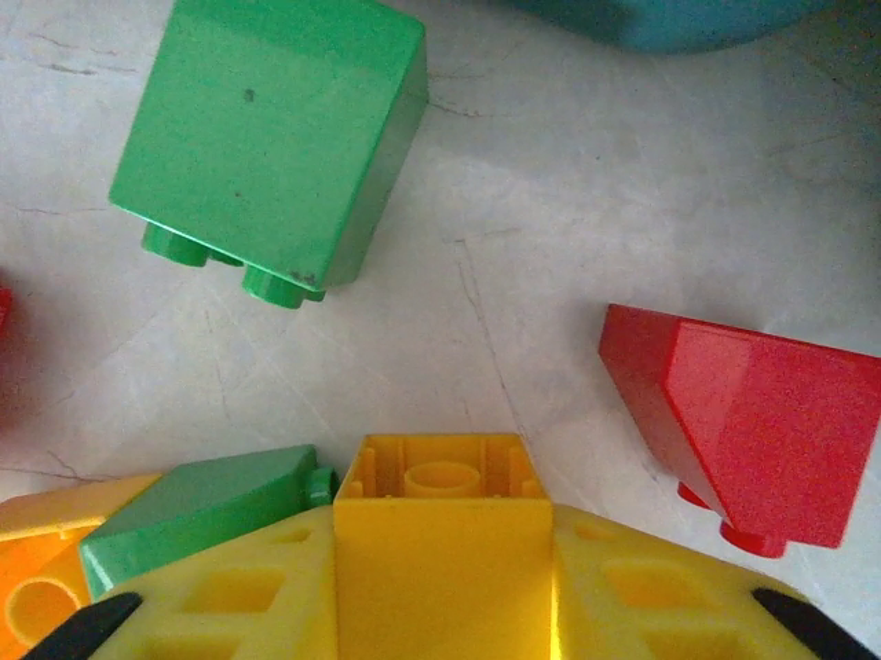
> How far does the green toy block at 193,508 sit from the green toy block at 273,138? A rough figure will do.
0.06 m
